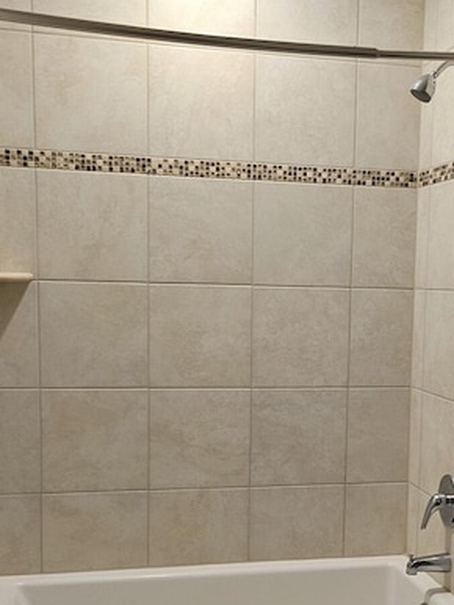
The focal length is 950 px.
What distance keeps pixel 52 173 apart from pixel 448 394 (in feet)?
4.73

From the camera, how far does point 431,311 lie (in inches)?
125

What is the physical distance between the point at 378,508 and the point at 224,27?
5.62 ft

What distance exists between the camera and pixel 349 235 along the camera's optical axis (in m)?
3.30

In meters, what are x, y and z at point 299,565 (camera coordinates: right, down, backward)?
(0.25, 0.92, -3.24)

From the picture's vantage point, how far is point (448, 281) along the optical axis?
3.03m

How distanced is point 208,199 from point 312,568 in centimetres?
130

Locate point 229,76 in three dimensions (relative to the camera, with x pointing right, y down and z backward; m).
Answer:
(0.01, -0.73, -3.23)

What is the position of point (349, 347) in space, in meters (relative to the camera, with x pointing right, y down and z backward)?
(0.43, 0.16, -3.31)

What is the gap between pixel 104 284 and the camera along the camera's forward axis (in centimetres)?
316

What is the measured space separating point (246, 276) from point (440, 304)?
66 centimetres

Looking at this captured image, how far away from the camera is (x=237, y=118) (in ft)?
10.6

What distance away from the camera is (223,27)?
10.5 feet

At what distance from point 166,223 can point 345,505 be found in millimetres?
1158

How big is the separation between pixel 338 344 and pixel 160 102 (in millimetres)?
989

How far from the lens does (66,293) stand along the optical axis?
3140 millimetres

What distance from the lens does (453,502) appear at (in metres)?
2.87

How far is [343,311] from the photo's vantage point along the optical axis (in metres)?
3.30
